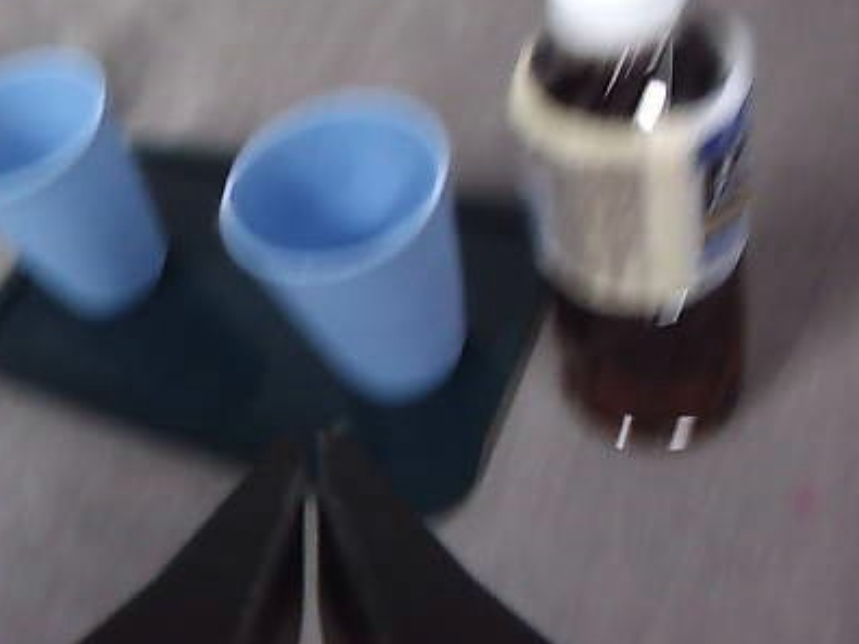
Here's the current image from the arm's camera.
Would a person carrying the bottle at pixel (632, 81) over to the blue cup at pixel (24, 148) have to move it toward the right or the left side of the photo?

Left.

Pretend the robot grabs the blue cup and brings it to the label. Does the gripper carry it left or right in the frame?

Right.

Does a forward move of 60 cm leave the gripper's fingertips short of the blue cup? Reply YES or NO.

NO.

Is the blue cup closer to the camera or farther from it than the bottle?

Farther.

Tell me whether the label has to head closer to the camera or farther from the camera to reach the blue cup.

Farther.

